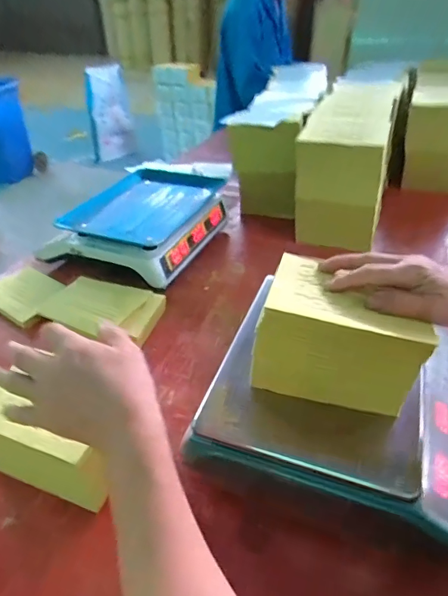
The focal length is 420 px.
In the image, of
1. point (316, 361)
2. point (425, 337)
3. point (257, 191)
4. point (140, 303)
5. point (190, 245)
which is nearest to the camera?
point (425, 337)

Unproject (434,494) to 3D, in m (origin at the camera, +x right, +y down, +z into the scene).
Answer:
(0.206, 0.193, 0.404)

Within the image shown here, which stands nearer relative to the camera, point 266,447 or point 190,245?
point 266,447

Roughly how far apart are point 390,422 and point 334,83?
104.4 centimetres

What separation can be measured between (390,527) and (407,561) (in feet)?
0.106

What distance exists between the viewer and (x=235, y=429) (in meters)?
0.431

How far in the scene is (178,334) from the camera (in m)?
0.690

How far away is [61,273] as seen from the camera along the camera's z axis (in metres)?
0.815

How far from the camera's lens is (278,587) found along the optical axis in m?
0.407

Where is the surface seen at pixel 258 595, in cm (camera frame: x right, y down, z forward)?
(3.4, 29.7, 40.1)

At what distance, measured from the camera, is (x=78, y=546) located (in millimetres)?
428

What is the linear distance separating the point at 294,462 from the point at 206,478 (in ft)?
0.393

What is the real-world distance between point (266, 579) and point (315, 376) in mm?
212

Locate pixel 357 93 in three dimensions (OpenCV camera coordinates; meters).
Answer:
(0.268, -0.408, 0.864)

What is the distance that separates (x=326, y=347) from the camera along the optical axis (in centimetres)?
41.2

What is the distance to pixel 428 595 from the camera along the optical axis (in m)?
0.392

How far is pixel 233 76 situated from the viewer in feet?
5.093

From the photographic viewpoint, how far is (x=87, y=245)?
2.539 ft

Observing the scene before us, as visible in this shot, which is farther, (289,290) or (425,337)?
(289,290)

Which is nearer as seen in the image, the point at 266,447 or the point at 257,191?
the point at 266,447

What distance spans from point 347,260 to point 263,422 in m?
0.197

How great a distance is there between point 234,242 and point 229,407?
54.5cm

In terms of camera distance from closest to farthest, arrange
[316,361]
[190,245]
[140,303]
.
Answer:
[316,361], [140,303], [190,245]
